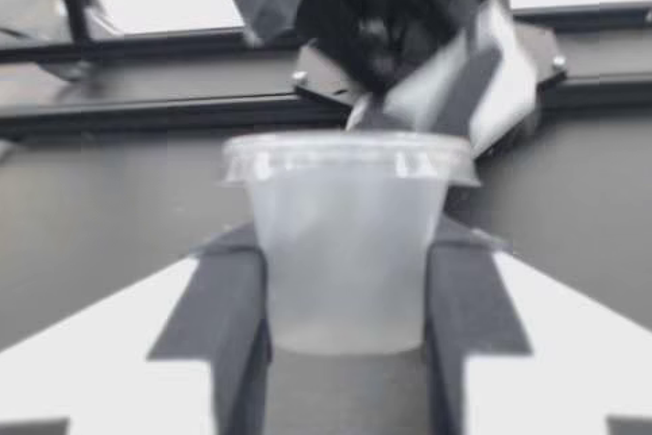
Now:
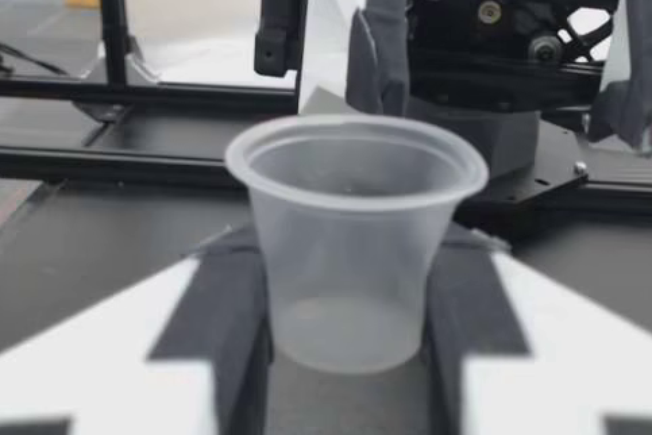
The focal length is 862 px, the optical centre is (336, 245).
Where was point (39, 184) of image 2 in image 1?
[2, 143]
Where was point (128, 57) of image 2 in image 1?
[89, 11]
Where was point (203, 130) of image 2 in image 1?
[171, 76]
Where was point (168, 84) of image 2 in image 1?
[134, 35]
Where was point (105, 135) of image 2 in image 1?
[74, 92]
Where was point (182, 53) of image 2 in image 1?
[146, 3]
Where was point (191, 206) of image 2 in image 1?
[159, 148]
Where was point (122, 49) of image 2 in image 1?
[81, 3]
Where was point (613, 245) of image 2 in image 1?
[599, 139]
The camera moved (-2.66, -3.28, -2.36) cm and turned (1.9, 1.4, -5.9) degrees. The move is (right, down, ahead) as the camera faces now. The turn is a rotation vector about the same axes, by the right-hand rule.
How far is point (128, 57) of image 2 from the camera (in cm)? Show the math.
In image 1: (89, 11)
Lens distortion: small
With the camera's turn undone = (89, 11) rotated by (-1.9, -1.4, 5.9) degrees = (92, 15)
Disparity in y = 15 - 57 = -42 px
Pixels from centre = 15 - 245 = -230 px
Depth = (focal length * move down - pixels from centre * move ahead) / disparity = (862 * (-3.28) - (-230) * (-2.36)) / (-42) = (-2827.36 - 542.8) / (-42) = -3370.16 / (-42) = 80.2 cm
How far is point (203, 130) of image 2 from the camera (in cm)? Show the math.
In image 1: (171, 76)
Lens distortion: small
With the camera's turn undone = (171, 76) rotated by (-1.9, -1.4, 5.9) degrees = (167, 88)
Disparity in y = 88 - 130 = -42 px
Pixels from centre = 88 - 245 = -157 px
Depth = (focal length * move down - pixels from centre * move ahead) / disparity = (862 * (-3.28) - (-157) * (-2.36)) / (-42) = (-2827.36 - 370.52) / (-42) = -3197.88 / (-42) = 76.1 cm
